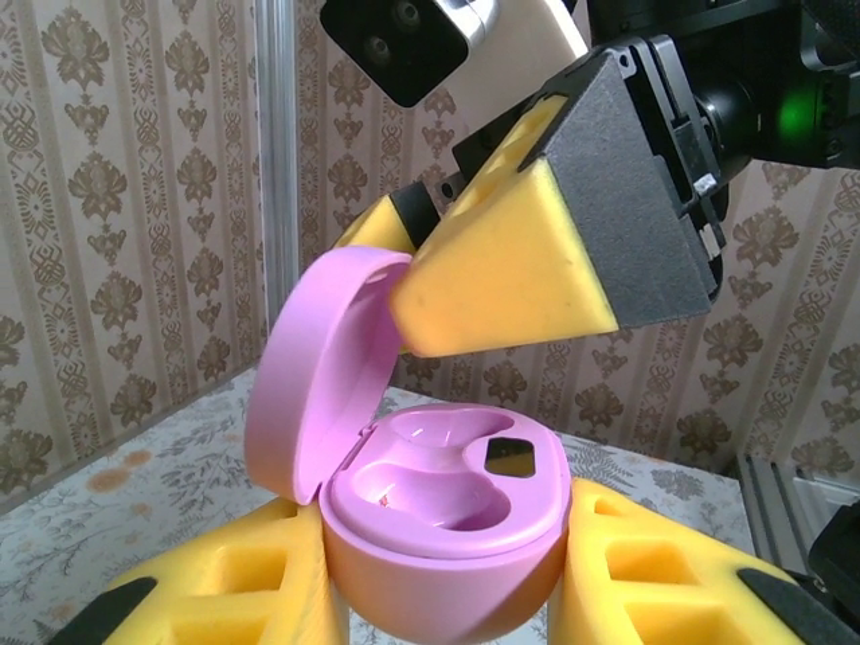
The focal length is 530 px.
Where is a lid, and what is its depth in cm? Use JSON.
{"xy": [293, 419], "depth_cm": 7.5}
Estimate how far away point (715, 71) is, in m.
0.203
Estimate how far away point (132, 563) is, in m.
0.470
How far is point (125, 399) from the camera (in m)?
0.665
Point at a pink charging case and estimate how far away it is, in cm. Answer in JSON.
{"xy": [444, 497], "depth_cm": 8.6}
